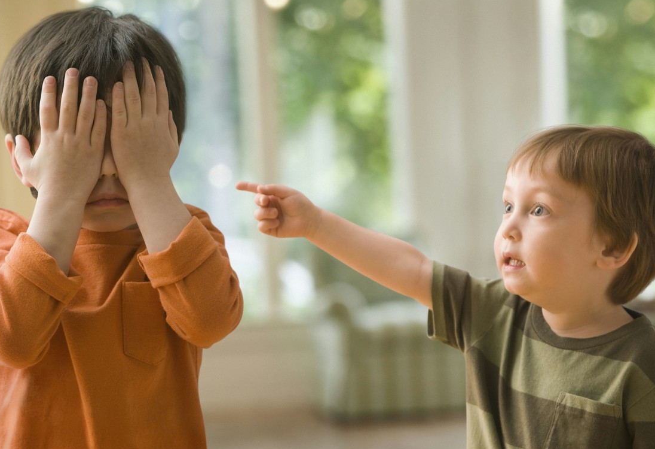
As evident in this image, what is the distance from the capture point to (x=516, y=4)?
4837 mm

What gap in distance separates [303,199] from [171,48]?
0.92 feet

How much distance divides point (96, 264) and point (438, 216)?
409 cm

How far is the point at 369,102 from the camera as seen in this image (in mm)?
4830

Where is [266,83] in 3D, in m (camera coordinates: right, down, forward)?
(-0.40, -0.94, 4.61)

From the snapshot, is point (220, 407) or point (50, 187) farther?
point (220, 407)

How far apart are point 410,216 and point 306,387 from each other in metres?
1.37

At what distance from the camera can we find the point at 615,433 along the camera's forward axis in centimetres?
86

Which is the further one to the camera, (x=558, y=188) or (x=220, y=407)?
(x=220, y=407)

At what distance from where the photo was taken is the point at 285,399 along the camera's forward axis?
173 inches

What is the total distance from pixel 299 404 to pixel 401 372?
0.90 m

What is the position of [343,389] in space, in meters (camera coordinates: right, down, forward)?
(0.09, 0.89, 3.69)

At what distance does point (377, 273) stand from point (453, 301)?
12 centimetres

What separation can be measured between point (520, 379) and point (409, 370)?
2881 millimetres

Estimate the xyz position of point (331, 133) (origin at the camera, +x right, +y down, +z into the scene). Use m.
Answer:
(0.03, -0.63, 4.79)

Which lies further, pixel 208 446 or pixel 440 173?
pixel 440 173

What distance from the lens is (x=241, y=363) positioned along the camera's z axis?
172 inches

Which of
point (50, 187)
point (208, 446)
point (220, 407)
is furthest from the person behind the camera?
point (220, 407)

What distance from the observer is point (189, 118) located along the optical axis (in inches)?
179

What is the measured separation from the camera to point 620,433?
0.86m

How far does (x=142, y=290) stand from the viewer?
856 millimetres

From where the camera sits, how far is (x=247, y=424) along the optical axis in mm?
3809

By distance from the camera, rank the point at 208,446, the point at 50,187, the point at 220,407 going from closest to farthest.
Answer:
the point at 50,187
the point at 208,446
the point at 220,407
